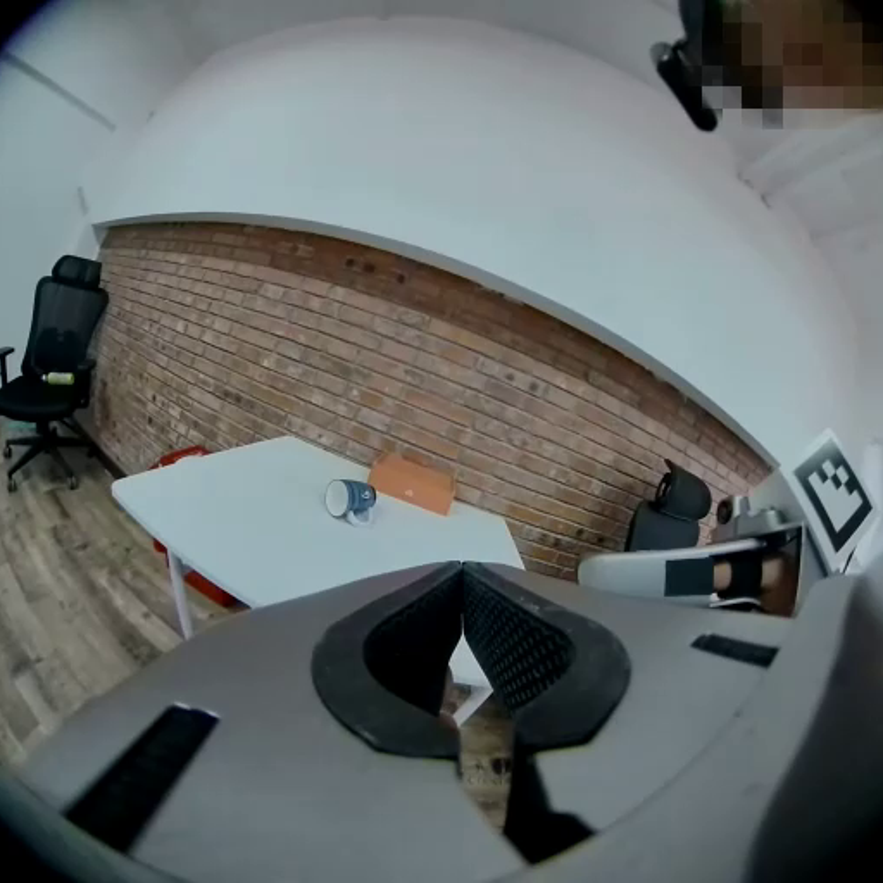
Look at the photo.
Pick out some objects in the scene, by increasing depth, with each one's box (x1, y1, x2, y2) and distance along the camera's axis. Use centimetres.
1. blue mug: [324, 479, 376, 526], 48.6 cm
2. black office chair: [624, 459, 712, 552], 65.5 cm
3. brown cardboard box: [369, 454, 455, 516], 68.7 cm

